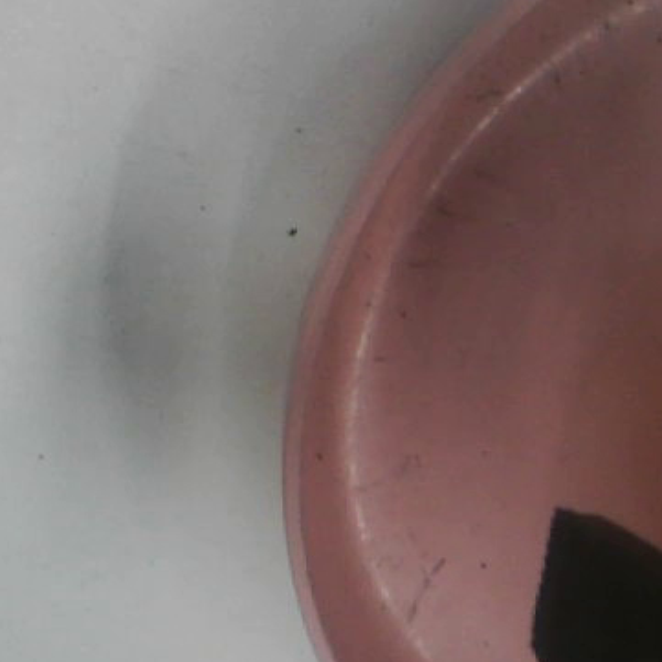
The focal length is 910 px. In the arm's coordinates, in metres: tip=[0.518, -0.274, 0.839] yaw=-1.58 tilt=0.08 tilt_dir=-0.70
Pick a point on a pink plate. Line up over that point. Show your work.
Pink plate: pixel (551, 255)
Going straight down, the gripper lands at: (170, 374)
Offset right in the image ≈ 0.077 m
Offset up in the image ≈ 0.028 m
Image right, in the arm's axes = (cos(yaw), sin(yaw)) = (cos(-1.58), sin(-1.58)) = (-0.009, -1.000)
Image up, in the arm's axes = (-sin(yaw), cos(yaw)) = (1.000, -0.009)
Move = offset right × image right + offset up × image up = 0.077 × (-0.009, -1.000) + 0.028 × (1.000, -0.009) = (0.027, -0.077) m
Target = tip + move = (0.518, -0.274) + (0.027, -0.077) = (0.545, -0.351) m
Length of the move = √(0.027² + (-0.077)²) = 0.082 m
Lined up already (within 0.02 m)? 0.082 ≥ 0.02, so no
